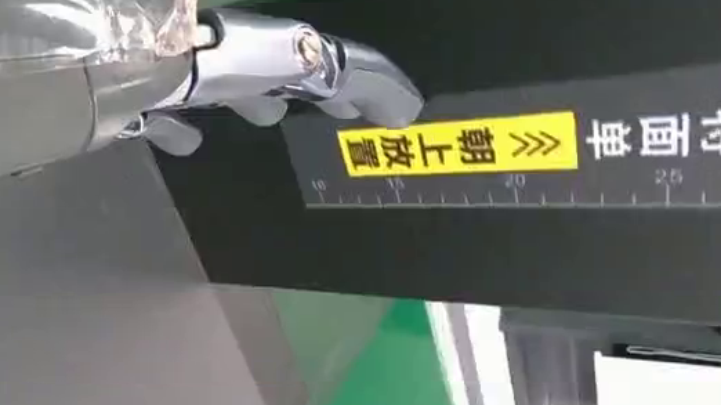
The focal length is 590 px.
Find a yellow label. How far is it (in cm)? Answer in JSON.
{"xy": [515, 144], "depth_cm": 21.5}
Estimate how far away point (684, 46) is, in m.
0.172
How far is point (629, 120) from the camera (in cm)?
19.1
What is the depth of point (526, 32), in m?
0.193
